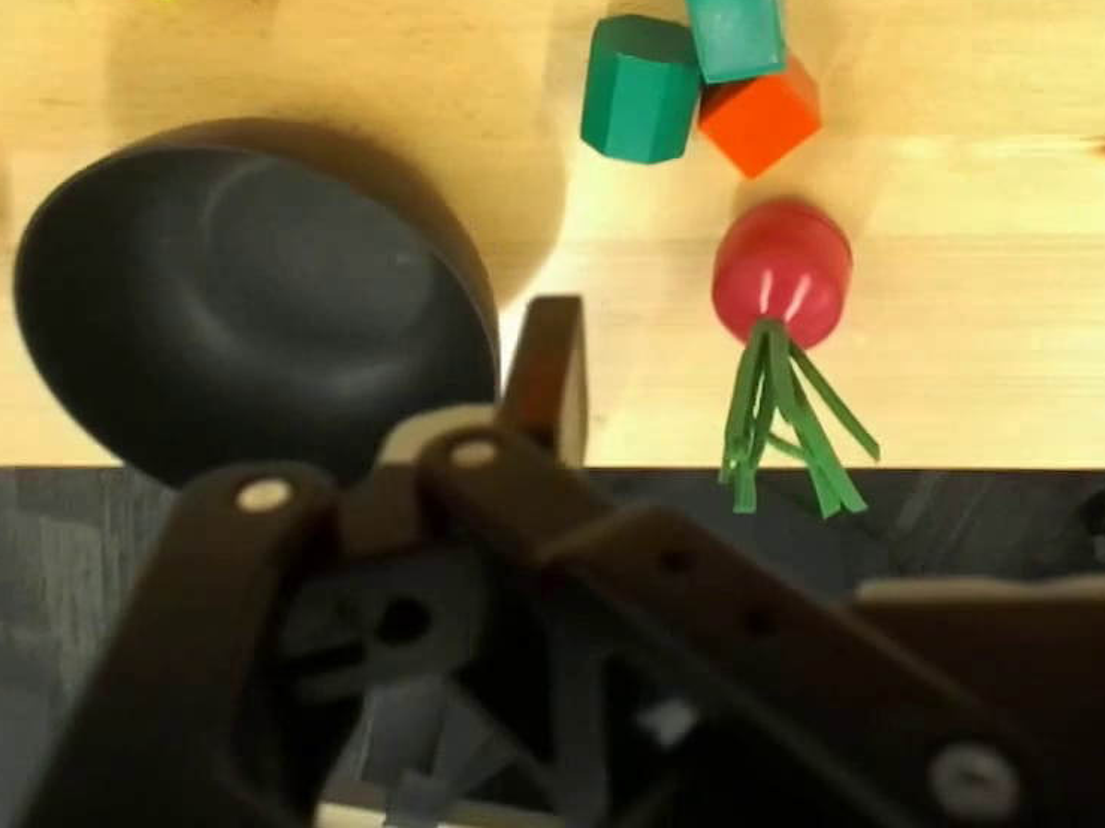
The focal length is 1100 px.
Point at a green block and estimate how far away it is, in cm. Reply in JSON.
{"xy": [642, 91], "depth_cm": 37.9}
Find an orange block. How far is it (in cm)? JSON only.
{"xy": [761, 114], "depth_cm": 38.6}
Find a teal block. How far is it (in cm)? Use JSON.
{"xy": [734, 8], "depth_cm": 35.2}
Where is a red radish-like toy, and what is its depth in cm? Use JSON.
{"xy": [779, 266], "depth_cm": 40.9}
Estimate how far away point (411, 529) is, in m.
0.110
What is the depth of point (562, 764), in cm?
10.2
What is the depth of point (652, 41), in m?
0.384
